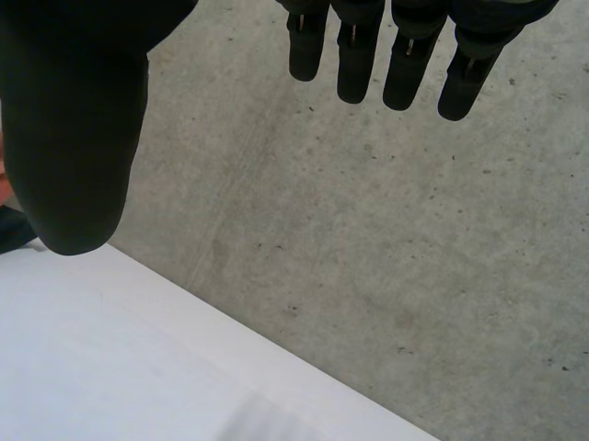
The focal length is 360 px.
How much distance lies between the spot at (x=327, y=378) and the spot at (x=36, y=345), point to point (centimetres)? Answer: It's about 45.4 centimetres.
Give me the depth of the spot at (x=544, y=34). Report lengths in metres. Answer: About 0.581 metres from the camera.
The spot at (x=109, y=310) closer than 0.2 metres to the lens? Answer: No.
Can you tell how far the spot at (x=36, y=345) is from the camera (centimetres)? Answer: The spot at (x=36, y=345) sits about 39.8 centimetres away.
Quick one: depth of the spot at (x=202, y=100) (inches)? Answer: Roughly 28.5 inches.
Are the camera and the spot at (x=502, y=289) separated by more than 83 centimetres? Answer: No.
